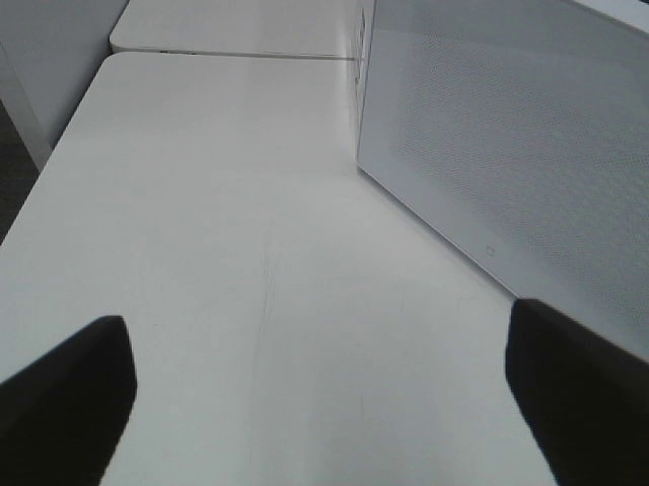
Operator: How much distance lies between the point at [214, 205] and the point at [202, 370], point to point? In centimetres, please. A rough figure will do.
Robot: Just about 19 centimetres.
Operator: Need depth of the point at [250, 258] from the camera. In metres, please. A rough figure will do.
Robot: Close to 0.48 metres.
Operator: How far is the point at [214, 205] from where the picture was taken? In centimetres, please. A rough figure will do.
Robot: Depth: 53 centimetres.
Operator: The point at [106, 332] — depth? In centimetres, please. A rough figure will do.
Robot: About 11 centimetres from the camera.
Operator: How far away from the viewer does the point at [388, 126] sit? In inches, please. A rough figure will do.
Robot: About 19 inches from the camera.
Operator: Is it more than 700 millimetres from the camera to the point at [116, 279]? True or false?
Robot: False.
